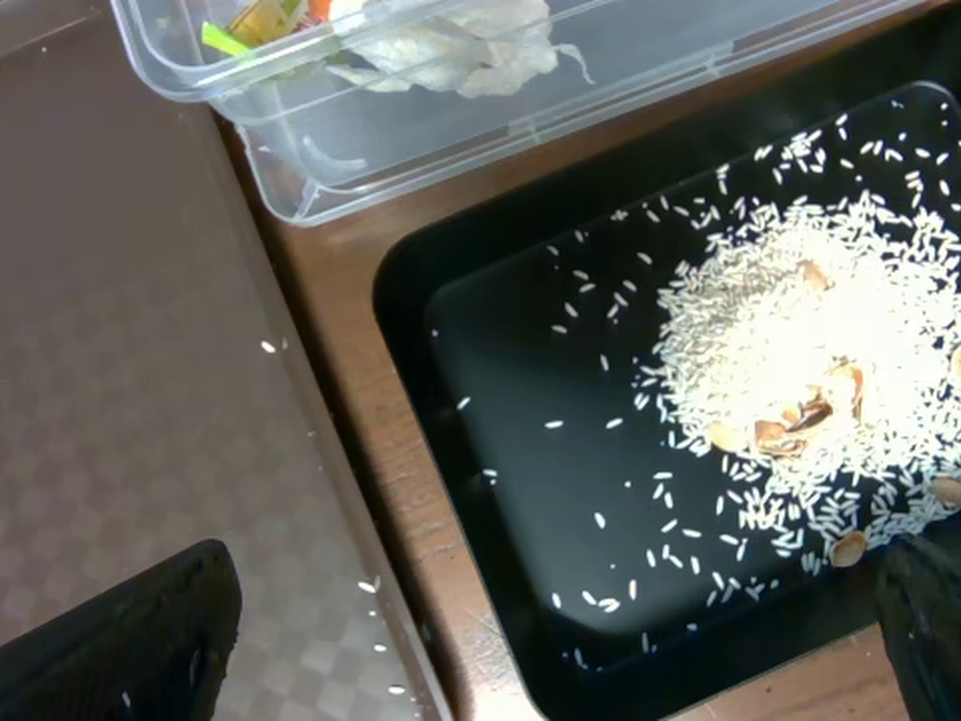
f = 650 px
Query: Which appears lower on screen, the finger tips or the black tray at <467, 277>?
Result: the finger tips
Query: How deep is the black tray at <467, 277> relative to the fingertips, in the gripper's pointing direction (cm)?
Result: 19.2
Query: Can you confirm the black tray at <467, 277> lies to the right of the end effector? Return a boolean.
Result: false
